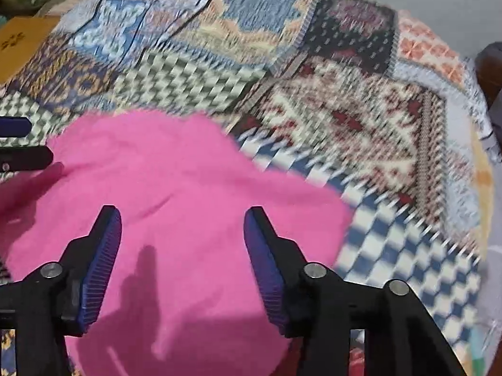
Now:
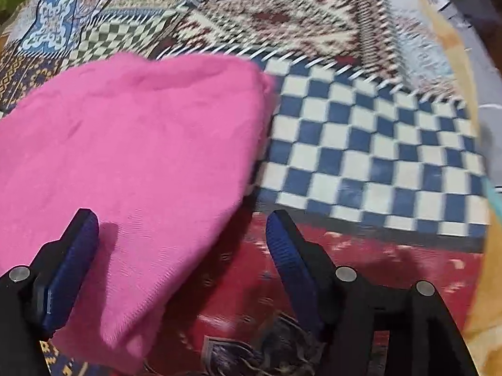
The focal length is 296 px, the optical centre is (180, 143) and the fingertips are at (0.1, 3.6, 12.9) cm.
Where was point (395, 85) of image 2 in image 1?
[435, 232]
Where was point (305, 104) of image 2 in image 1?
[366, 239]
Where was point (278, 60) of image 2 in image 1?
[354, 187]
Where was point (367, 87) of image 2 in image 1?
[415, 232]
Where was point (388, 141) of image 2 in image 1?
[417, 286]
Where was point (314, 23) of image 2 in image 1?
[382, 139]
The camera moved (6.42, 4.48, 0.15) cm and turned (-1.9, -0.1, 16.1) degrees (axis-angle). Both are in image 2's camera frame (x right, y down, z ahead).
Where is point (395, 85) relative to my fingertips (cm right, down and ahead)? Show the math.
In image 1: (435, 232)
Lens distortion: too large to triangulate
Depth ≈ 15.5 cm
Right of the camera ≈ 14.2 cm
Down from the camera ≈ -3.8 cm
From the fingertips = (right, down, depth) − fingertips = (14.2, -3.8, 15.5) − (0.1, 3.6, 12.9) = (14.1, -7.4, 2.6) cm
Is that point where the fingertips would close? no
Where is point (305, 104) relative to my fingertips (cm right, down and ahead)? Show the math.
In image 1: (366, 239)
Lens distortion: too large to triangulate
Depth ≈ 16.3 cm
Right of the camera ≈ 7.4 cm
Down from the camera ≈ -2.3 cm
From the fingertips = (right, down, depth) − fingertips = (7.4, -2.3, 16.3) − (0.1, 3.6, 12.9) = (7.3, -5.9, 3.4) cm
Is that point where the fingertips would close? no
